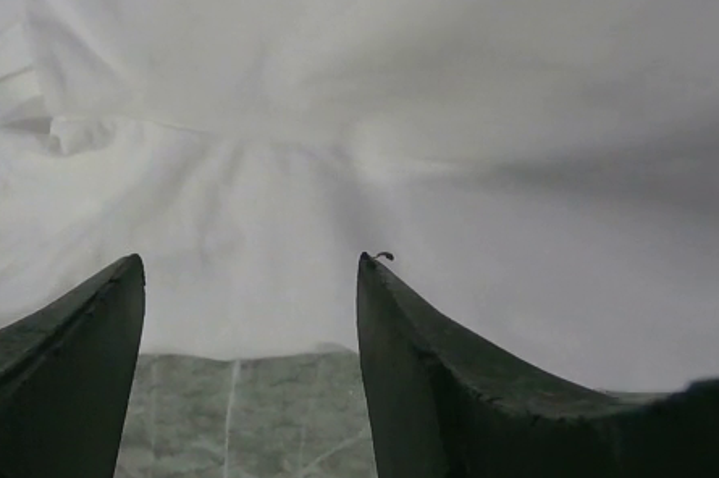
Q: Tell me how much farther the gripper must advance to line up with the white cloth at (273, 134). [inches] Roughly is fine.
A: 3in
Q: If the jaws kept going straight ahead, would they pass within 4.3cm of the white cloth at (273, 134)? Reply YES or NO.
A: YES
